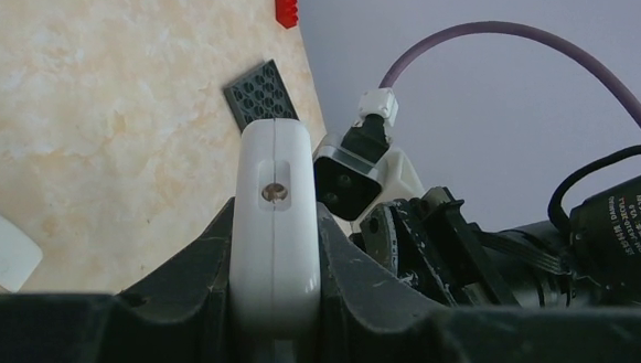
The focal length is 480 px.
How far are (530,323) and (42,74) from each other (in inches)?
15.59

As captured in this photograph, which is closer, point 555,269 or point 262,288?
point 262,288

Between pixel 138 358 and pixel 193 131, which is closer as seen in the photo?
pixel 138 358

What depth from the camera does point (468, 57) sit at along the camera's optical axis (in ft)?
2.43

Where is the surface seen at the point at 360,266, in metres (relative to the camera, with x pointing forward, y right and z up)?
(0.097, 0.008, -0.017)

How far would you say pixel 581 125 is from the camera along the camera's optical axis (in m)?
0.70

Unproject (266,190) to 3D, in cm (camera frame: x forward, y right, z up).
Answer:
(9.7, -1.1, -0.2)

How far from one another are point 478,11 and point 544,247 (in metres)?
0.56

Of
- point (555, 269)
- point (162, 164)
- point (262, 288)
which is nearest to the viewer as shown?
point (262, 288)

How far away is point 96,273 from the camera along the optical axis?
14.28 inches

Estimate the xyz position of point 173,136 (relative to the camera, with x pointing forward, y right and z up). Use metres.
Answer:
(0.465, -0.148, 0.045)

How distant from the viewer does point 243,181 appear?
0.10 meters

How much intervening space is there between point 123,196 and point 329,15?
1.787 ft

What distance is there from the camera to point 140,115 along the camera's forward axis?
16.92 inches

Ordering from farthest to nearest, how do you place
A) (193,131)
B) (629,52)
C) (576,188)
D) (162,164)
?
1. (576,188)
2. (629,52)
3. (193,131)
4. (162,164)

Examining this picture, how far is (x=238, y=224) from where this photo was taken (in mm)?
92

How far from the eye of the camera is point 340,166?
0.27m

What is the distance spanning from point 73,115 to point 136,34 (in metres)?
0.12

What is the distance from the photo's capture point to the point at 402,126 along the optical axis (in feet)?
2.63

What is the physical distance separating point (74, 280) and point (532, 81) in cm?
65.0

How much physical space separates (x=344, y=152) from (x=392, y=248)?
6.9 centimetres

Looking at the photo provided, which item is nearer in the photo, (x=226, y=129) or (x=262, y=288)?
(x=262, y=288)

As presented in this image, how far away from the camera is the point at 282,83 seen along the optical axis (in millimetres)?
662
